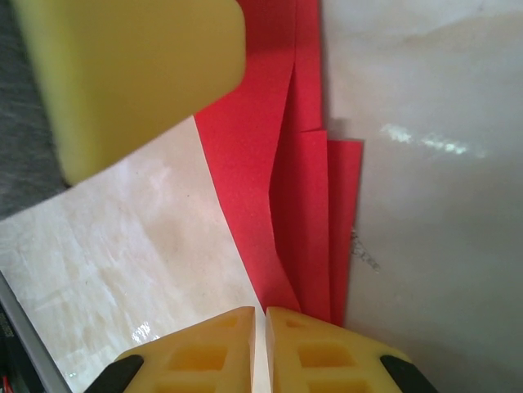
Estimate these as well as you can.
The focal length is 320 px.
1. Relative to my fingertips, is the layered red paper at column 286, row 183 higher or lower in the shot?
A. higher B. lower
A. higher
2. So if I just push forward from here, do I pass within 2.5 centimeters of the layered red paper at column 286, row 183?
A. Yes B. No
B. No
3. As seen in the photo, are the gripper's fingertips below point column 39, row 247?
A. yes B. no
A. yes
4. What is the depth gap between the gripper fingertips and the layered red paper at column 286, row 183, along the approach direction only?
7 millimeters
